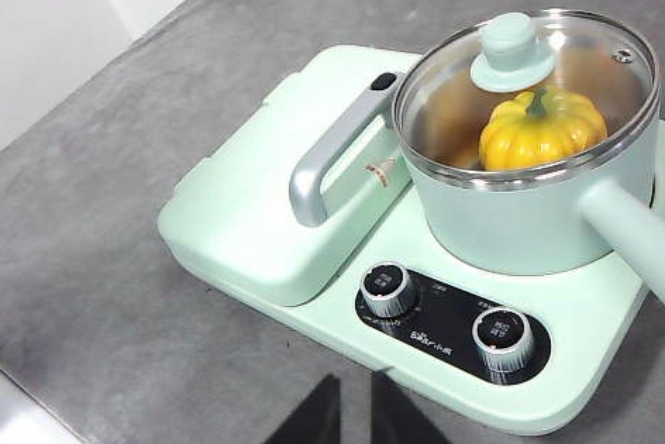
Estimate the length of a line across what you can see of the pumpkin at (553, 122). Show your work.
True span ≈ 7.8 cm
Opposite edges: (478, 142), (599, 111)
Apparent span = √((599 − 478)² + (142 − 111)²) = 125 px
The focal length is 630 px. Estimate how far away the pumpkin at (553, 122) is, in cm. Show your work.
Distance = focal length × true span / apparent span = 630 × 7.8 / 125 = 39.3 cm
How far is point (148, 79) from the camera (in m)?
0.859
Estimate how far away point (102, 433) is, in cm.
49.3
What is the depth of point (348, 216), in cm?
44.8
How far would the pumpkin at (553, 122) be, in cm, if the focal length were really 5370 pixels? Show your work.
Distance = focal length × true span / apparent span = 5370 × 7.8 / 125 = 335.1 cm
